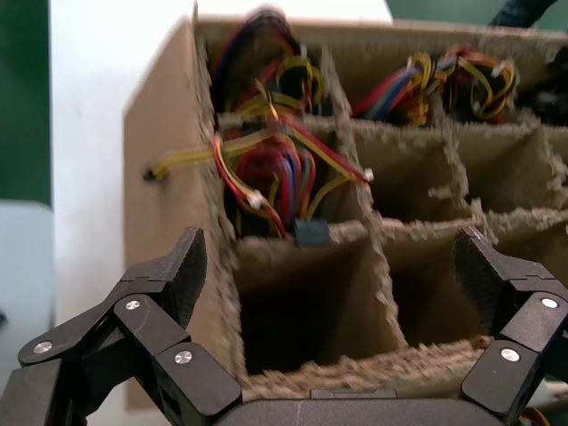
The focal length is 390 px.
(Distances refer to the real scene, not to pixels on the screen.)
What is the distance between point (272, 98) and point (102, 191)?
0.313 meters

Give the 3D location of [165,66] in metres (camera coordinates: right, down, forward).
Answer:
(-0.085, -0.105, 0.281)

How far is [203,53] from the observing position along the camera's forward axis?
27.9 cm

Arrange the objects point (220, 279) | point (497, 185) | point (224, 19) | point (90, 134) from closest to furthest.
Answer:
point (220, 279)
point (224, 19)
point (497, 185)
point (90, 134)

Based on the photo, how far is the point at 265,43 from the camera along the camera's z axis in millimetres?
284

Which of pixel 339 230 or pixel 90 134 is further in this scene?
pixel 90 134

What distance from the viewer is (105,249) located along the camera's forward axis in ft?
1.539

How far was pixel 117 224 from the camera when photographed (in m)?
0.483

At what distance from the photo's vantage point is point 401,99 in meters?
0.303

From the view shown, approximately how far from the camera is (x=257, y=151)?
0.245 m

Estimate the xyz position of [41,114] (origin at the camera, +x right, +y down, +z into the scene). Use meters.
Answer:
(-0.821, -0.335, 1.345)

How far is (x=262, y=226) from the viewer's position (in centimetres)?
25.3

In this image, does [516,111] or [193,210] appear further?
[516,111]

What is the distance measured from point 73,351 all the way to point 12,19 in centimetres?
182.7

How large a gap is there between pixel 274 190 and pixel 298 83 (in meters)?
0.103

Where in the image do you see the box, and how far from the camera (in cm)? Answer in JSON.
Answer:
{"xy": [168, 231], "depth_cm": 24.7}

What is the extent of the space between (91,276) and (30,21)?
146.9cm

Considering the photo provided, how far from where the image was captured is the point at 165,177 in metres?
0.258
